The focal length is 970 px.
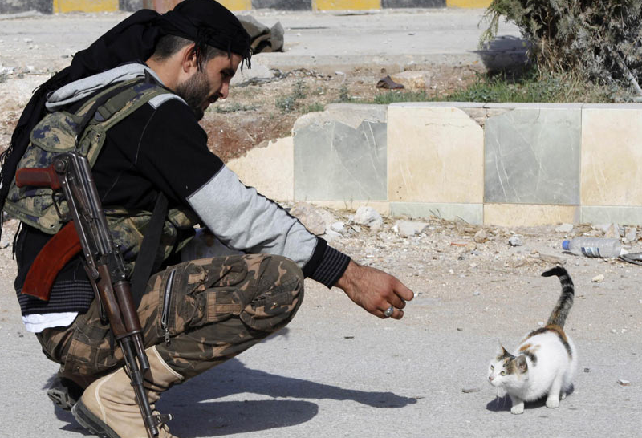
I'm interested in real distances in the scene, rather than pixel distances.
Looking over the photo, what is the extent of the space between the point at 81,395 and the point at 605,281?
3.15 m

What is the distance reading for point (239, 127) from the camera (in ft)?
21.8

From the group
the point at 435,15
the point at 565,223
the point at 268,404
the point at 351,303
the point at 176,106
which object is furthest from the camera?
the point at 435,15

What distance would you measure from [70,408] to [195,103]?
122 cm

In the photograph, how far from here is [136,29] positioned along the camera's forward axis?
3241mm

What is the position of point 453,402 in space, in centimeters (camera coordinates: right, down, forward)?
(51, 70, 374)

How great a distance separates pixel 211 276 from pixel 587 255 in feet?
10.7

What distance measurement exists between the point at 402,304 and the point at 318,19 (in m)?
9.44

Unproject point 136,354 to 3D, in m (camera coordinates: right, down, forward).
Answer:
(-0.57, 0.41, 2.97)

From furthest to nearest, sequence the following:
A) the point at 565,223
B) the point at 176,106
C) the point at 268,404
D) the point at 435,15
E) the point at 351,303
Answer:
the point at 435,15 > the point at 565,223 > the point at 351,303 > the point at 268,404 > the point at 176,106

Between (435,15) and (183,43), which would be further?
(435,15)

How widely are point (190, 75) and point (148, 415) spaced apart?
1118 mm

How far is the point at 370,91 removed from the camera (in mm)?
7595

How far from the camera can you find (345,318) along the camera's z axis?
16.1 feet

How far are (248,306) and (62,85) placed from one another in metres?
0.96

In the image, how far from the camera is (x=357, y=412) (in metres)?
3.62

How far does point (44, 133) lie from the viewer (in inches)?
120

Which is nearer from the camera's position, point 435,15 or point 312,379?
point 312,379

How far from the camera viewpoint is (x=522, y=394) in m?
3.61

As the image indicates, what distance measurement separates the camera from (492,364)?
361cm

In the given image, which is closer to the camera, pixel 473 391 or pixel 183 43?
pixel 183 43

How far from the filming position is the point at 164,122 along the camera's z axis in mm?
2960

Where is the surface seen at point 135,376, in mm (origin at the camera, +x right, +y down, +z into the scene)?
(-566, 481, 2959)
